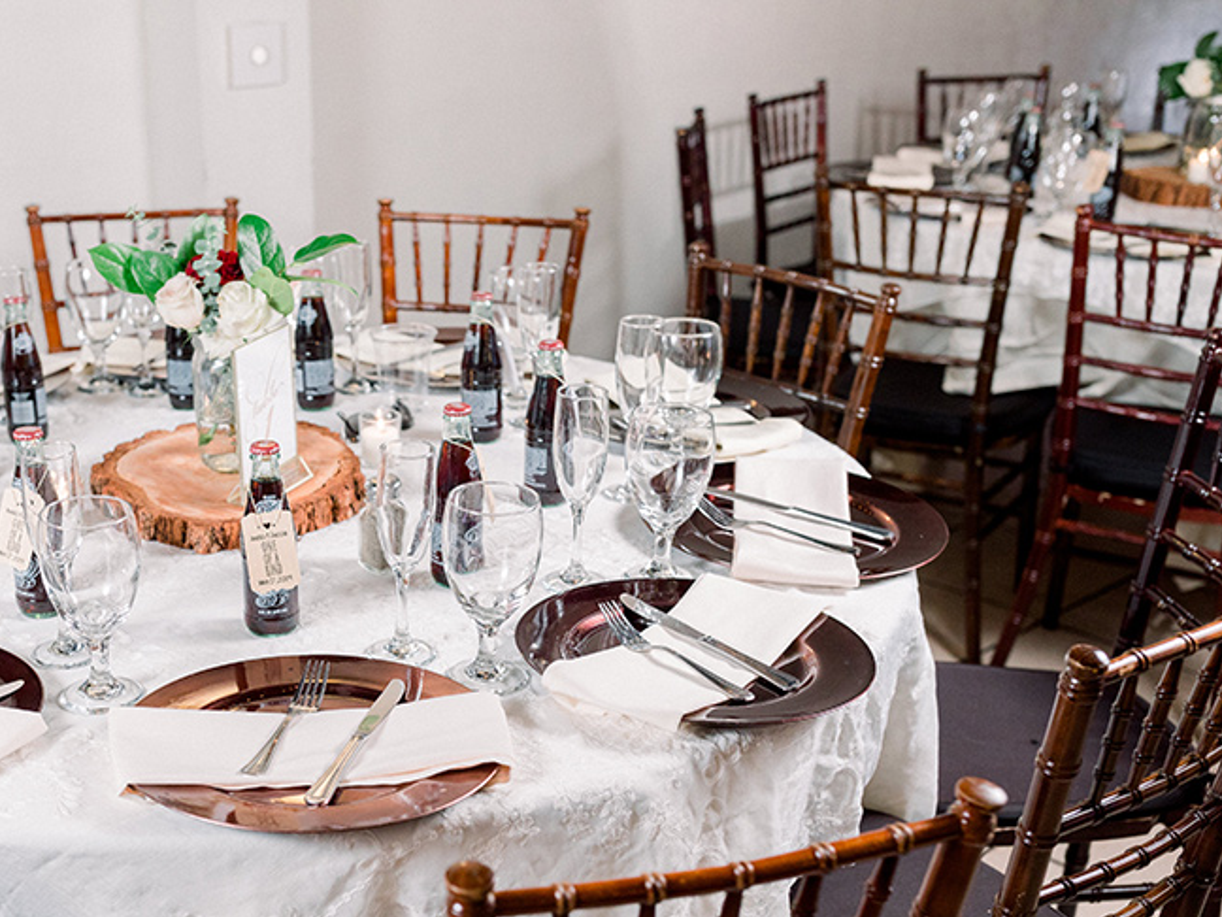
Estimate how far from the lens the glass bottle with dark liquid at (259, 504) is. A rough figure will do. Its depth is about 2.1m.
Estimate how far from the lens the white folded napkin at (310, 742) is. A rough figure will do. Its depth is about 1.9m.
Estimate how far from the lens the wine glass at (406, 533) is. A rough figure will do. Its depth is about 2.0m.
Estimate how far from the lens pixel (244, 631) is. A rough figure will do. Its depth is about 2.2m.
